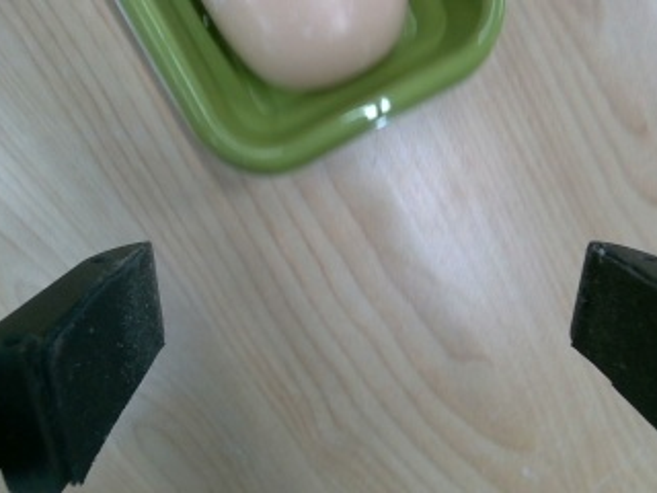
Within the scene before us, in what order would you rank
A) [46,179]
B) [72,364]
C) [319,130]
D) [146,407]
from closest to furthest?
[72,364]
[319,130]
[46,179]
[146,407]

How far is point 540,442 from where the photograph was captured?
19.1 cm

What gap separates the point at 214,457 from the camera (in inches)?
6.96

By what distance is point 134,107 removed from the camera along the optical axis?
0.15 meters

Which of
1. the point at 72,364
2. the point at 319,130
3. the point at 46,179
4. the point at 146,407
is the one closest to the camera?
the point at 72,364

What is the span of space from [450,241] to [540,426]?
0.09 metres

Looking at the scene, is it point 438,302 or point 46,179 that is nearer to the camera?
point 46,179

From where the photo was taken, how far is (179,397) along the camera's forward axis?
0.17 m

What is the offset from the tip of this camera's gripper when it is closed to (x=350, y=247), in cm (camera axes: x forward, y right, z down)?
(5.2, -0.4, -0.6)

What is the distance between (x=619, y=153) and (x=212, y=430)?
189 millimetres

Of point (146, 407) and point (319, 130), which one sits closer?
point (319, 130)

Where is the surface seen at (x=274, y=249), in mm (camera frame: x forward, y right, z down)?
(162, -19, 1)

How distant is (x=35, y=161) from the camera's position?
147 millimetres

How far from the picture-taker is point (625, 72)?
0.523ft

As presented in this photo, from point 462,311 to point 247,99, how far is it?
4.36 inches

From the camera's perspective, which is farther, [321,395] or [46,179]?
[321,395]

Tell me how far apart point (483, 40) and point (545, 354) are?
0.420ft

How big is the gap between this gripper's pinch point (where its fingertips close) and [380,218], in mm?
54

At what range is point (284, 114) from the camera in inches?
5.00

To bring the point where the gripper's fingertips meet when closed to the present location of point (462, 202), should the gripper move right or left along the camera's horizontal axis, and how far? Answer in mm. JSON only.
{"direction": "right", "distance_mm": 38}

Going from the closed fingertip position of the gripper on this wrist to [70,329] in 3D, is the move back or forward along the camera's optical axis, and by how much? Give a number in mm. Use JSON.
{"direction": "back", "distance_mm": 48}

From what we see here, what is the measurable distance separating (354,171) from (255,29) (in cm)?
5.9

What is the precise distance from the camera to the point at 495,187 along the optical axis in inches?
6.48

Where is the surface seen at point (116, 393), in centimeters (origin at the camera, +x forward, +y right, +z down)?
(7.7, -3.6, 2.5)

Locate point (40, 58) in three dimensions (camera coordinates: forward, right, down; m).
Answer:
(0.141, -0.090, -0.059)

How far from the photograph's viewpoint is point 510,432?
0.19m

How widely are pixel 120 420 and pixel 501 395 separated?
0.15 meters
